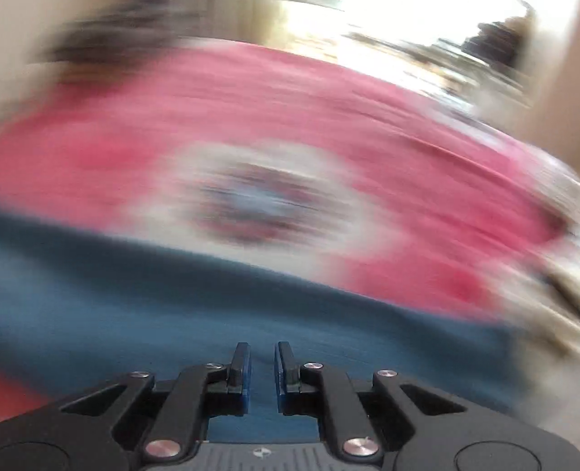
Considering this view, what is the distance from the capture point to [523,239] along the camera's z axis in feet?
1.13

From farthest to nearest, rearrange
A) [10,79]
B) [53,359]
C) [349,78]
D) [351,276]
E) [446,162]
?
[10,79], [349,78], [446,162], [351,276], [53,359]

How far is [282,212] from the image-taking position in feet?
1.01

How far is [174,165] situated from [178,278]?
0.15 meters

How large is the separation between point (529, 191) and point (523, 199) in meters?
0.03

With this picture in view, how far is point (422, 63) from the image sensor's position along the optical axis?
1.83m

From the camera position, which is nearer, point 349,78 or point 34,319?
point 34,319

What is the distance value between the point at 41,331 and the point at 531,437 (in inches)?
10.77

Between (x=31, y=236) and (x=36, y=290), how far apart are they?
6.0 centimetres

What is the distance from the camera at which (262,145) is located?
14.99 inches

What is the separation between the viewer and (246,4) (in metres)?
1.50

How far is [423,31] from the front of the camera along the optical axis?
1704 mm

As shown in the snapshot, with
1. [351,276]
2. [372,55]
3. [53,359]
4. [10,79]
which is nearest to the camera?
[53,359]

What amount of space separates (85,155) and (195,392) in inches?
14.72

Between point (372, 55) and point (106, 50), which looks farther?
point (372, 55)

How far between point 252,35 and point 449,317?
6.427 feet

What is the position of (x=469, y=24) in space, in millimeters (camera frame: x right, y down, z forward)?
(986, -1174, 1386)

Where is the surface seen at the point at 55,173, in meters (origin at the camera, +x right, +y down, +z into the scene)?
(-0.267, -0.080, 0.317)

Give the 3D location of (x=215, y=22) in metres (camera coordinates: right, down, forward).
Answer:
(-0.335, -1.049, 1.382)

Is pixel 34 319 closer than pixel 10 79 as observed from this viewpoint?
Yes

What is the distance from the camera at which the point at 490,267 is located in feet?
0.99

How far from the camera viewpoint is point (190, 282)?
0.774 feet

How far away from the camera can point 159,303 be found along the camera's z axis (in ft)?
0.73
